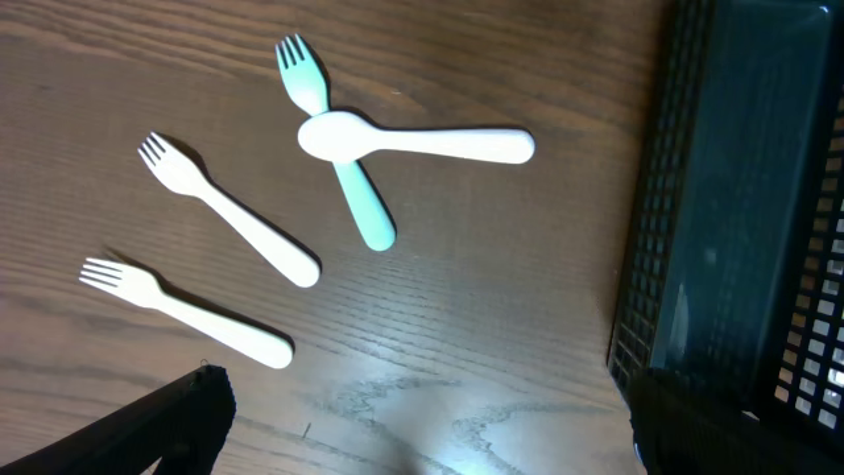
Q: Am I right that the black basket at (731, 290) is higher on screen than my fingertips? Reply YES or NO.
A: YES.
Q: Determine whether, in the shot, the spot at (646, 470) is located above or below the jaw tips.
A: The spot at (646, 470) appears below the jaw tips in the shot.
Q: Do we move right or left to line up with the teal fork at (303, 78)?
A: Should be left.
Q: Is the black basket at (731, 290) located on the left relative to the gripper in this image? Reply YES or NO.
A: NO
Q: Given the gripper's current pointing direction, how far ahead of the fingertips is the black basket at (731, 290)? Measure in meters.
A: 0.169 meters forward.
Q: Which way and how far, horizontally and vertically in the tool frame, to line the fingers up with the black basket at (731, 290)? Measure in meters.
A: It's 0.204 meters right and 0.084 meters down in the gripper's frame.
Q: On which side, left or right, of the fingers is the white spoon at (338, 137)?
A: I'd say left.
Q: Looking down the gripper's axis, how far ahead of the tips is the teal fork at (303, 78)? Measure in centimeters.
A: 23.5 centimeters from the fingertips.
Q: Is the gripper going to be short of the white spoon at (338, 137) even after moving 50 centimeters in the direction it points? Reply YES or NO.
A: NO
